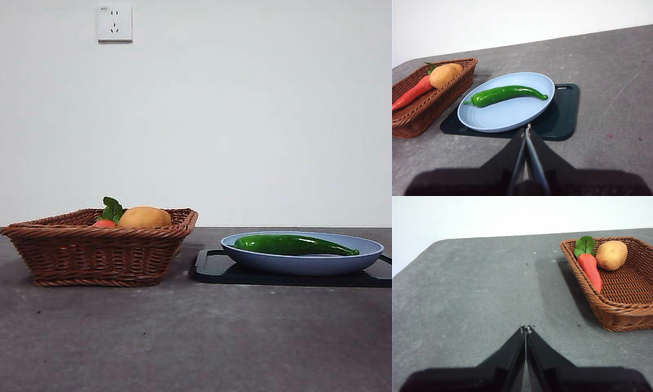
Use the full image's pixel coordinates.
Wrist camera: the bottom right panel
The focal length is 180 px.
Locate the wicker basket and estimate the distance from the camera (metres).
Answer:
[620,314], 0.230 metres

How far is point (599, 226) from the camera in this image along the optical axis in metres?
0.74

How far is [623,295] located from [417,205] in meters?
0.70

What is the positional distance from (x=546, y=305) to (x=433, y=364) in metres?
0.20

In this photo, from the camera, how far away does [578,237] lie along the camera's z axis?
0.68m

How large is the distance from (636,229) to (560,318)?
0.65 meters

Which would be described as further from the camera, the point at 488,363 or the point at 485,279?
the point at 485,279

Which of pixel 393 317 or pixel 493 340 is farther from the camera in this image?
pixel 393 317

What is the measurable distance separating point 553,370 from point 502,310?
285 mm

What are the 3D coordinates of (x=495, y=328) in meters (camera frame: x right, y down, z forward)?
(-0.050, 0.056, 0.301)

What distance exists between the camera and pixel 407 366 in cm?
24.8

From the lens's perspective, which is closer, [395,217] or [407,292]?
[407,292]

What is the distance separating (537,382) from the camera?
85mm

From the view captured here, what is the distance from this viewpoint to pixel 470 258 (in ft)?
1.80

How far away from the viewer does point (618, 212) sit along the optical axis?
2.331 feet

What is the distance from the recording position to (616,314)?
23.1 centimetres

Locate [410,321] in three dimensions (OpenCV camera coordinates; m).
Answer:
(-0.199, 0.048, 0.321)

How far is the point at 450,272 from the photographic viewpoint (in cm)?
47.7
